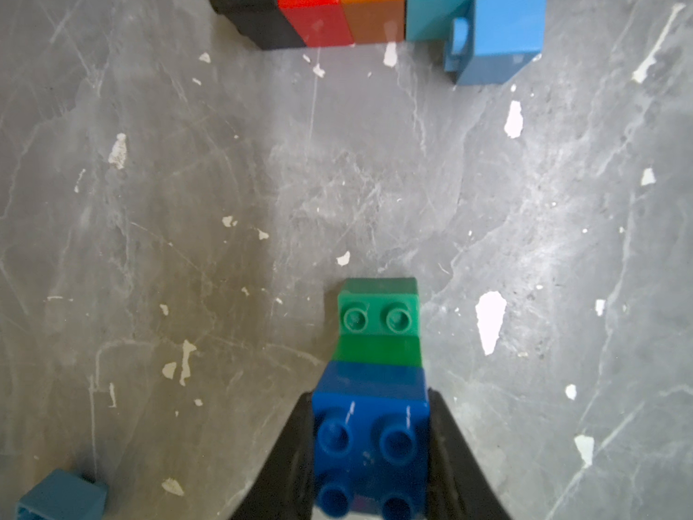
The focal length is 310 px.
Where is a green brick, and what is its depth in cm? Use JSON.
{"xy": [379, 321], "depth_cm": 11.6}
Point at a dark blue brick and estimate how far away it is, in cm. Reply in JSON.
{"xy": [369, 446], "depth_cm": 8.0}
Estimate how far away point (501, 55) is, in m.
0.09
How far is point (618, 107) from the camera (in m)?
0.12
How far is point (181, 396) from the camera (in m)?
0.16
